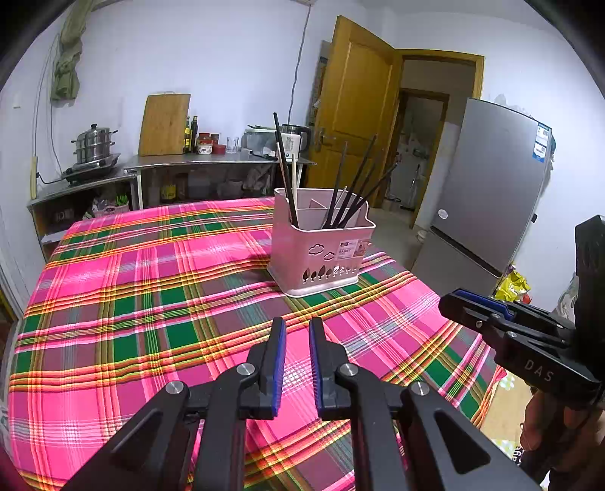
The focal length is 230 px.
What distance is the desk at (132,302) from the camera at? about 272 mm
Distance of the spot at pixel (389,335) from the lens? about 316 mm
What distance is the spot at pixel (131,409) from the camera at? about 155 mm
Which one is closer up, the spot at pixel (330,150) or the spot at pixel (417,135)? the spot at pixel (330,150)
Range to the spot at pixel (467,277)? about 954 mm
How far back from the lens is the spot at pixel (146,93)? about 967 mm
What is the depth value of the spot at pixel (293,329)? about 298 mm
